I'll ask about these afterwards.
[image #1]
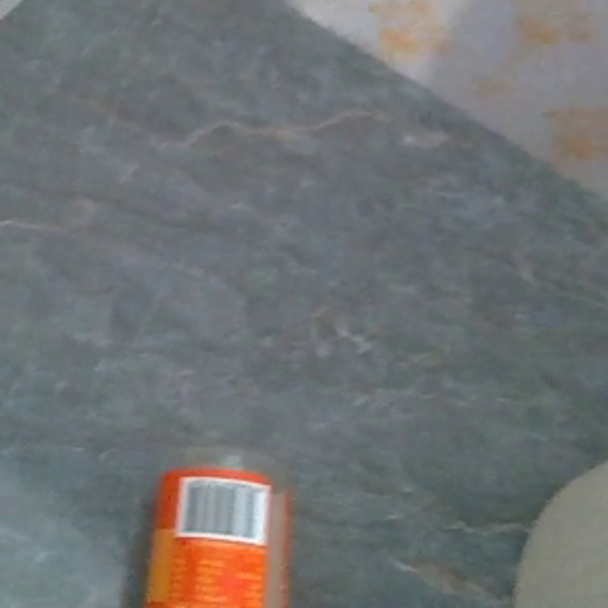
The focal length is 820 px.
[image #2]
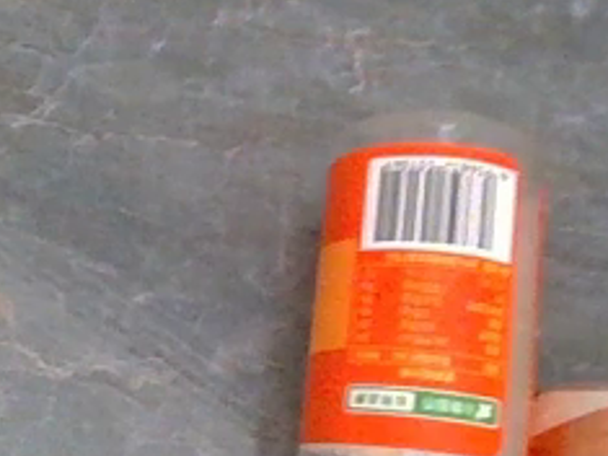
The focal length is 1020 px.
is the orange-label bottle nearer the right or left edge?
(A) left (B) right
(B)
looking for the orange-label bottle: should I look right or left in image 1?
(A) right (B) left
(B)
